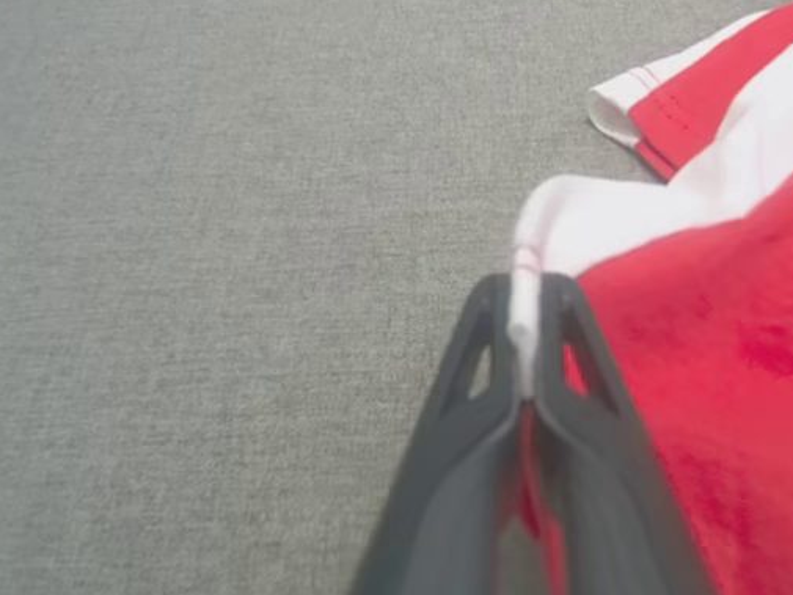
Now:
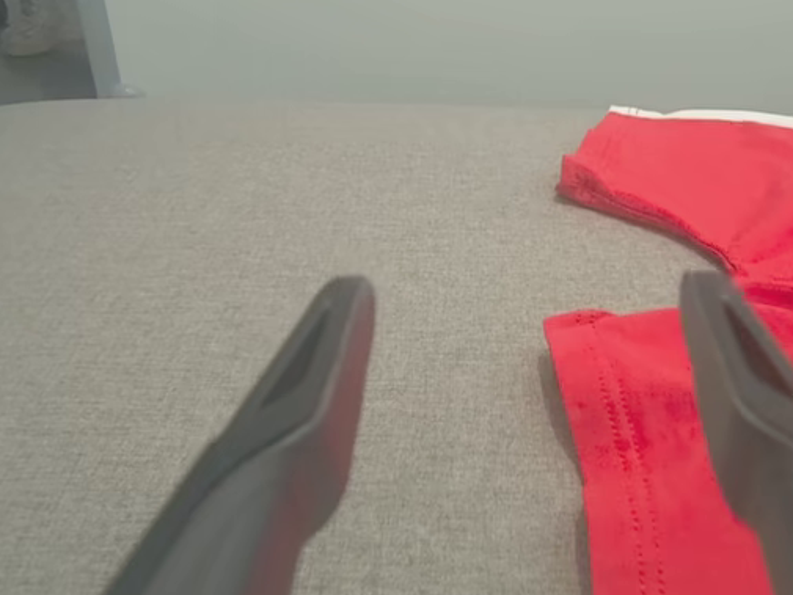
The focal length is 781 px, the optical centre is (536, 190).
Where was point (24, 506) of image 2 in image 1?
[38, 351]
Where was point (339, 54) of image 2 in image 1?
out of view
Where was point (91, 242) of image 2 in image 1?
[80, 36]
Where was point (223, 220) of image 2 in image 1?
[237, 1]
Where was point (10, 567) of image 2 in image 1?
[30, 427]
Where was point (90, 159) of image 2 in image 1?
out of view
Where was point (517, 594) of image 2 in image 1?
hidden
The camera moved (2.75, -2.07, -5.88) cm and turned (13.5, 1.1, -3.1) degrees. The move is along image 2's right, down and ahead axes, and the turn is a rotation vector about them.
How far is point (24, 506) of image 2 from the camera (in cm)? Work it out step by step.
In image 1: (38, 351)
Lens distortion: too large to triangulate
Estimated depth ≈ 21.5 cm
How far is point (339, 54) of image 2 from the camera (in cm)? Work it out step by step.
In image 1: out of view, so can't triangulate
Estimated depth ≈ 73.8 cm
